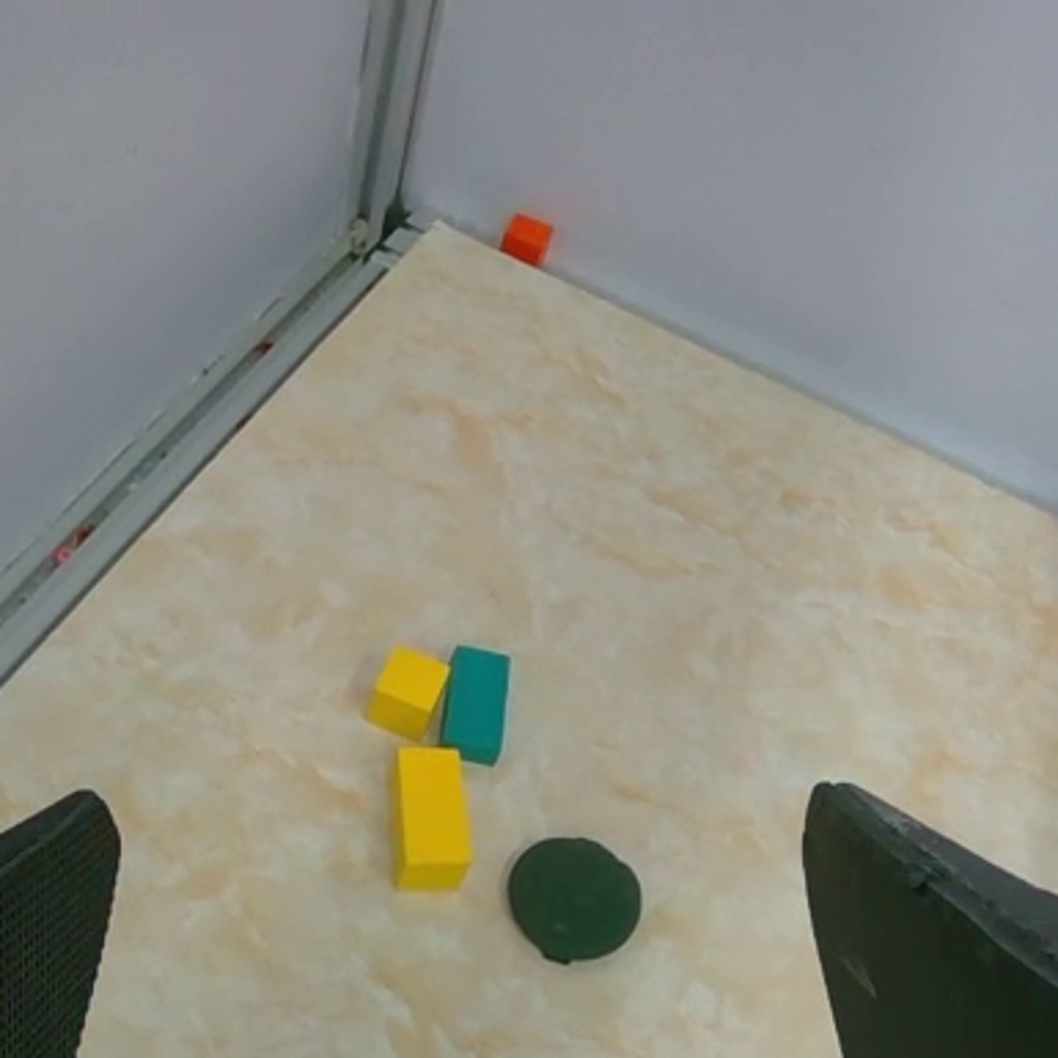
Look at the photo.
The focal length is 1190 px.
In a top-to-bottom list of what's in the photo, would the teal block at (476, 671) be placed after the dark green round disc?
A: no B: yes
A
If each object's y is its pixel distance from the top edge of the image, which is nearer zero, the teal block at (476, 671) or the dark green round disc?
A: the dark green round disc B: the teal block
B
